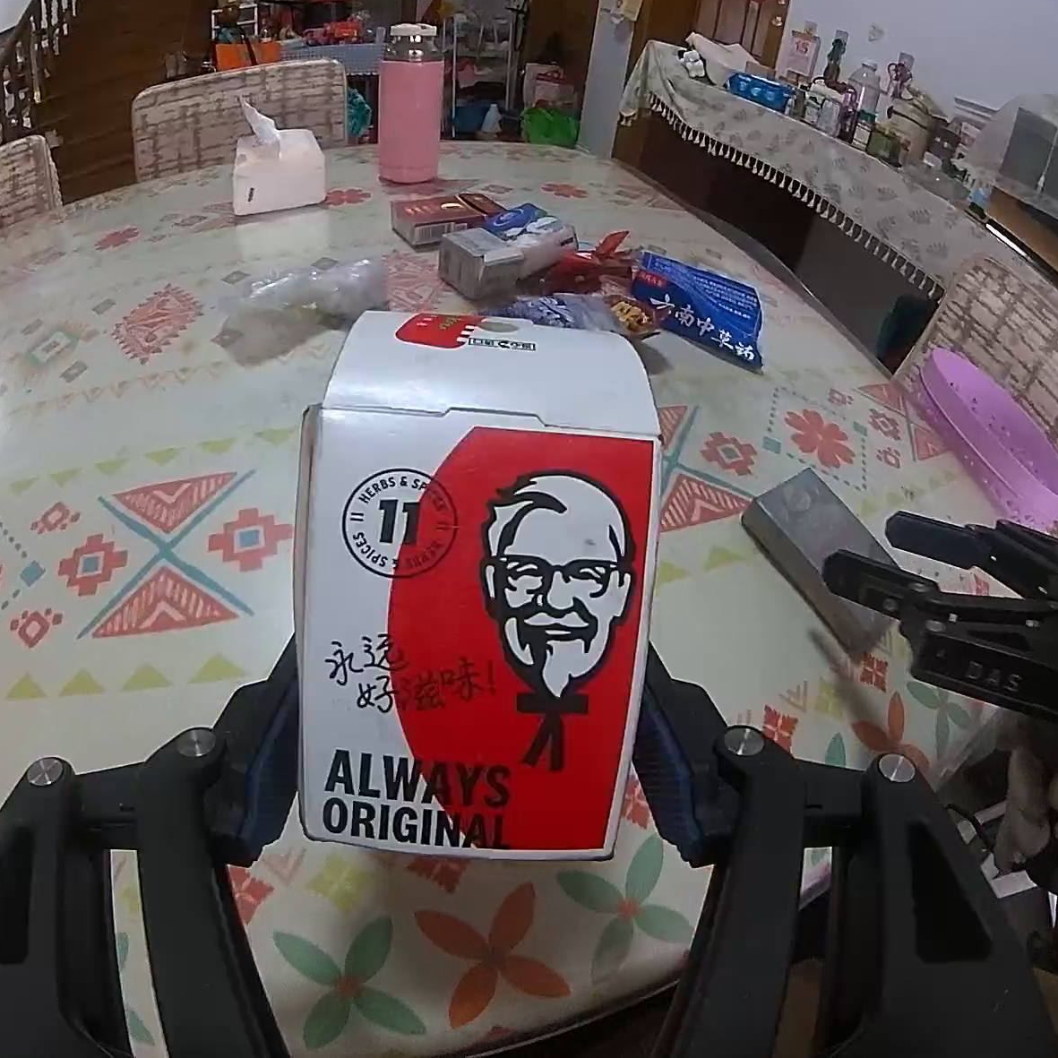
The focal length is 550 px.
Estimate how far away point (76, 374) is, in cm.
29.3
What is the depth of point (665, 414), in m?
0.298
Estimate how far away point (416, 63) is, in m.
0.433
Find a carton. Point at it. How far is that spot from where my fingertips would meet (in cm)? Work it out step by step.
Where the fingertips would meet: pixel (470, 632), depth ≈ 13.1 cm
Carton: pixel (476, 526), depth ≈ 8.2 cm
Forward = object depth − fingertip depth = 8.2 − 13.1 = -4.9 cm
Right of the fingertips ≈ 0.1 cm
Down from the fingertips ≈ -2.9 cm
Total distance = √(forward² + right² + down²) = √((-4.9)² + 0.1² + (-2.9)²) = 5.7 cm
